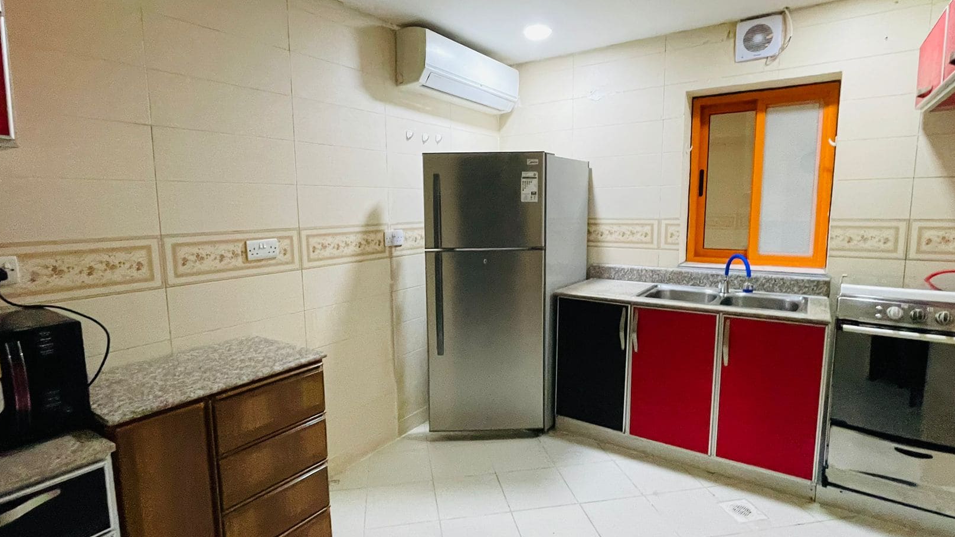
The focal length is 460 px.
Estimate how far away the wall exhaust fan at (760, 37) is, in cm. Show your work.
Edges: (735, 35), (786, 35)
Actual span ≈ 28.3 cm
Span in pixels = 786 − 735 = 51 px
Distance from the camera = focal length × actual span ÷ span in pixels = 460 × 28.3 ÷ 51 = 255.3 cm
